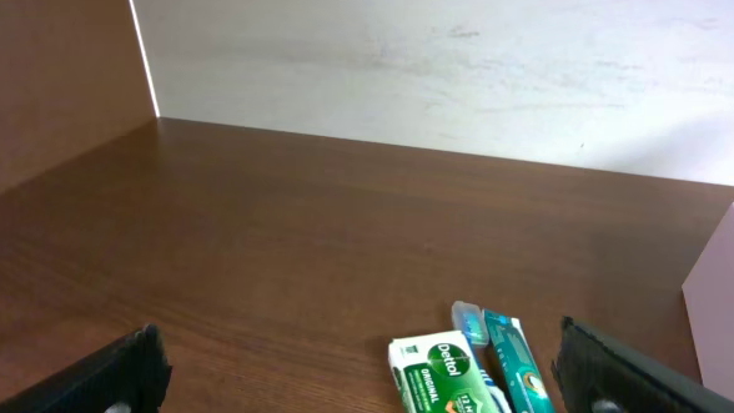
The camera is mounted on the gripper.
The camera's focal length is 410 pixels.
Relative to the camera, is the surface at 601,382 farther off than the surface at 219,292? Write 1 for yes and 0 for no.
0
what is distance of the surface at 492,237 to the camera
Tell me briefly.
Around 43.4cm.
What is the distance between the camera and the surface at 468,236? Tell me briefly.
It's about 43.6cm away.
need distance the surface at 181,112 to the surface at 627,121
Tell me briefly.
Roughly 73.3cm in a straight line.
